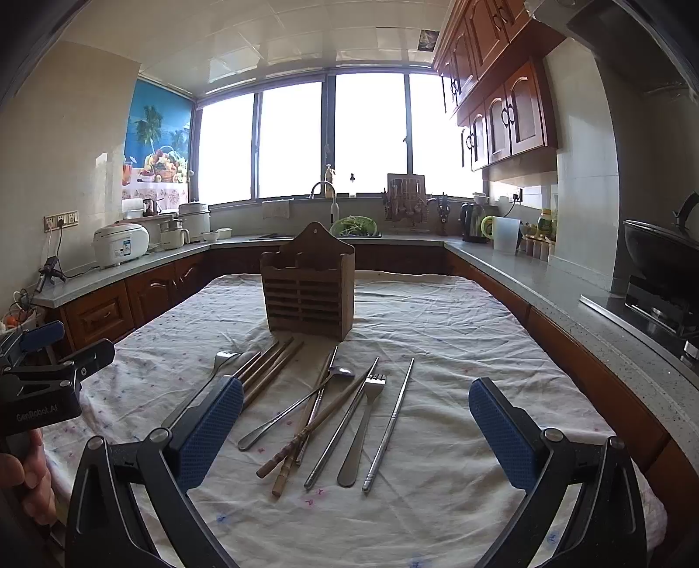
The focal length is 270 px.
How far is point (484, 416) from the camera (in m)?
0.09
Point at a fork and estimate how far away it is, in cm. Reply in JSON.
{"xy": [375, 383], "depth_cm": 30.1}
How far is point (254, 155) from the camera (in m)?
2.02
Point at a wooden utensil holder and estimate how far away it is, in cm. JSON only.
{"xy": [306, 278], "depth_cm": 41.7}
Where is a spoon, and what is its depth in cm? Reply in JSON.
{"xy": [246, 442], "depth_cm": 21.9}
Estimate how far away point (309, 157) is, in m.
2.01
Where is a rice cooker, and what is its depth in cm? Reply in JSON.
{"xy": [195, 216], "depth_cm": 166.9}
